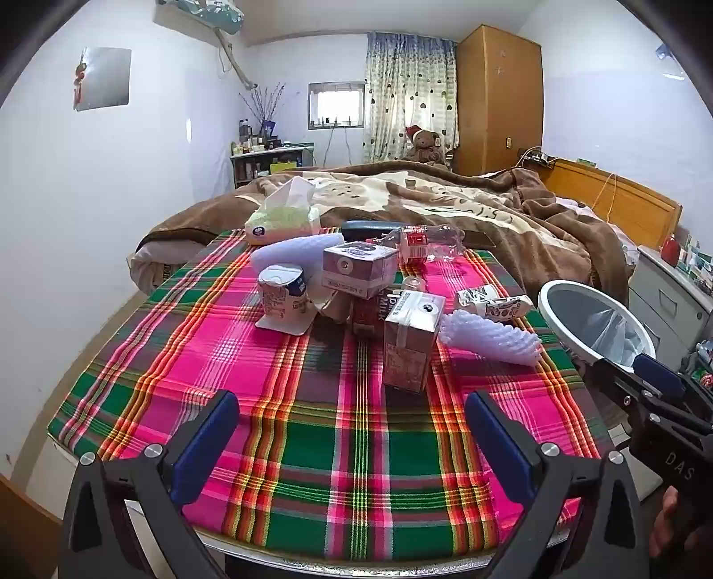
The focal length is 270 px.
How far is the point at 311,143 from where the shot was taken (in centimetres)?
235.7

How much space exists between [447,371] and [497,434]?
0.538 ft

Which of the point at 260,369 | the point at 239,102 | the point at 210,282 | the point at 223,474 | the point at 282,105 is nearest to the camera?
the point at 223,474

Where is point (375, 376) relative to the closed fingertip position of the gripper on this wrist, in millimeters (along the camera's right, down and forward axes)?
(20, 21, 107)

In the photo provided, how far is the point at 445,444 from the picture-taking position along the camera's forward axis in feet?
0.58

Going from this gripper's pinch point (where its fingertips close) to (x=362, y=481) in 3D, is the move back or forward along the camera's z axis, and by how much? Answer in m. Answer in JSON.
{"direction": "forward", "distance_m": 0.025}

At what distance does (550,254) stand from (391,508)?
0.86 metres

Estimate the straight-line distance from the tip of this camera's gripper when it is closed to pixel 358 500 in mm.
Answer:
84

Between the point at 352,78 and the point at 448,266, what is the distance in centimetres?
269.3

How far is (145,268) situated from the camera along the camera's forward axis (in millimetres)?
664

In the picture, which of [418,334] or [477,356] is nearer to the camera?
[418,334]

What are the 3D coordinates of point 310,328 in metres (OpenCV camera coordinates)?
(-0.046, 0.017, 0.292)

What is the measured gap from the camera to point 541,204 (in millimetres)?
1020

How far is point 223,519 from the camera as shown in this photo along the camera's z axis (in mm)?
123

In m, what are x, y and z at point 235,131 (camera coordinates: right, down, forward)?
(-1.109, -1.714, 2.002)

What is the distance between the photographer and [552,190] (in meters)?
1.39

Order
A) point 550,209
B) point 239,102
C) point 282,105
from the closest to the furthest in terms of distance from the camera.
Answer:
point 550,209
point 239,102
point 282,105

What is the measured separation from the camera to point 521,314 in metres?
0.28

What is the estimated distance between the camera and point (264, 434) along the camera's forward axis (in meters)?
0.18

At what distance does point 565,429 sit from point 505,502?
0.312ft

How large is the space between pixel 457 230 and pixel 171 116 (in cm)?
189.4

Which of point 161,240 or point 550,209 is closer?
point 161,240

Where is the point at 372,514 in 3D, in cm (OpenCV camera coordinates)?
(1.2, 12.3, 13.4)

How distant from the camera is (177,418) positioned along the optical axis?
0.18 m

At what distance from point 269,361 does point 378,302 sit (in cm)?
11.7

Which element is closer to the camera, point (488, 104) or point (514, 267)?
point (514, 267)

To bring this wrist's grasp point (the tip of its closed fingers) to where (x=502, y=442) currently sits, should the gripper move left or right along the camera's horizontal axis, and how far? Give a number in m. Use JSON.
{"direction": "right", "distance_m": 0.050}
